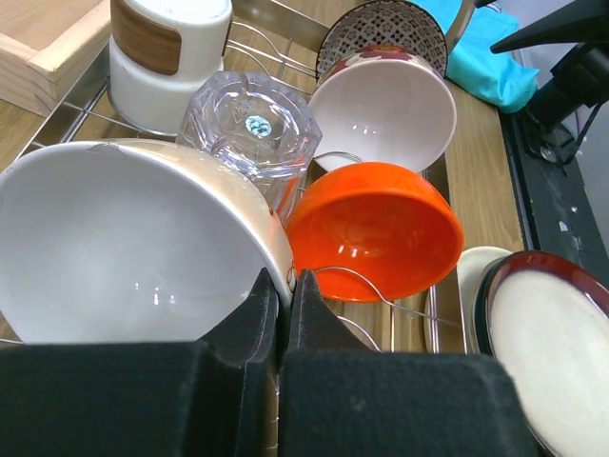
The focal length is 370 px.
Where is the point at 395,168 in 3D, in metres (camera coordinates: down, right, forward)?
(-0.036, 0.049, 0.207)

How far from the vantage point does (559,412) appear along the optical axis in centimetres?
28.9

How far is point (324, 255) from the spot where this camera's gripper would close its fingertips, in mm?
107

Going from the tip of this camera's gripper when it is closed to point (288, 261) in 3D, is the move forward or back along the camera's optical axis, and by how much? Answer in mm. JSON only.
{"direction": "back", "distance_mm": 20}

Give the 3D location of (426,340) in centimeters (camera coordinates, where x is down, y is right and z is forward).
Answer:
(9.1, 10.1, 31.4)

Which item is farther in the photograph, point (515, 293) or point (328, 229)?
point (515, 293)

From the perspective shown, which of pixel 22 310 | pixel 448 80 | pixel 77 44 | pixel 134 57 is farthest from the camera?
pixel 448 80

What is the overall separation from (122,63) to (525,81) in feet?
1.925

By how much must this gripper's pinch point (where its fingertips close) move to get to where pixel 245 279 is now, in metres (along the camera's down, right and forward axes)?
(0.001, -0.020, 0.007)

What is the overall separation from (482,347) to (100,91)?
0.364 m

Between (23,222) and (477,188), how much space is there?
0.462m

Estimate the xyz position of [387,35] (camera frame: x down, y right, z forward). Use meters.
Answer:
(-0.165, 0.067, 0.309)

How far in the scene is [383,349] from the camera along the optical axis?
30.3cm

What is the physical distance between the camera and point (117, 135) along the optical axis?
0.986ft

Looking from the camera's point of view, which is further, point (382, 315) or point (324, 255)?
point (382, 315)

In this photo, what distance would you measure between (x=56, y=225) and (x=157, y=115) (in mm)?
137

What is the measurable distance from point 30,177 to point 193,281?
0.237 ft

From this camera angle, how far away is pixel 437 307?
30.8cm

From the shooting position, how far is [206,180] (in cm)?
11.1

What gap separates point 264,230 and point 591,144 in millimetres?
770

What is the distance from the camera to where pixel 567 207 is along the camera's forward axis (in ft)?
1.703

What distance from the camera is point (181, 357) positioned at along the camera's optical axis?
34 mm

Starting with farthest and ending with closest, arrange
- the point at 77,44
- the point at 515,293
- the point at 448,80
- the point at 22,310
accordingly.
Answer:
1. the point at 448,80
2. the point at 515,293
3. the point at 77,44
4. the point at 22,310

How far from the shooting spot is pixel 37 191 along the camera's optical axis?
0.123 metres

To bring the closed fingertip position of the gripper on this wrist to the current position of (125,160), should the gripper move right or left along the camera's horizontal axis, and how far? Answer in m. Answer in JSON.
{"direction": "left", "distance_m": 0.055}

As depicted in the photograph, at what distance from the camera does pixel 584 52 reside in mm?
504

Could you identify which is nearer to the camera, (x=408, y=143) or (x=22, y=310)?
(x=22, y=310)
